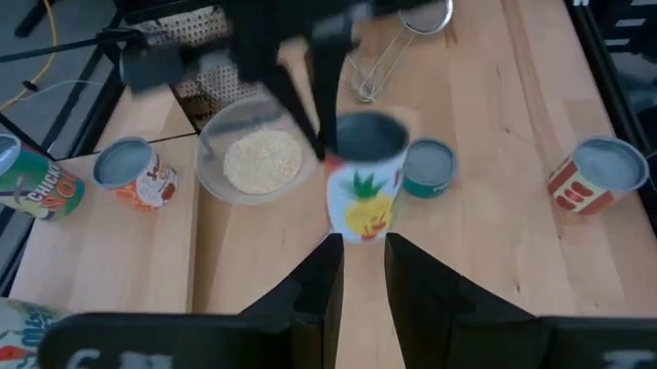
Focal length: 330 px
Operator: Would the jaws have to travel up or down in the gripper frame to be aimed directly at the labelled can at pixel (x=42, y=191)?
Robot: down
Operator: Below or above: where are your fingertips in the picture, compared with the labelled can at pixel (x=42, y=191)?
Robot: below
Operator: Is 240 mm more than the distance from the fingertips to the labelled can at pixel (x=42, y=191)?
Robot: no
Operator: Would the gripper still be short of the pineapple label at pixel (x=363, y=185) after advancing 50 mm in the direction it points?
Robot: yes
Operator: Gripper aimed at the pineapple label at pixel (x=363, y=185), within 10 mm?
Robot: no
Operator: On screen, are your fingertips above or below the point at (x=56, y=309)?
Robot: above
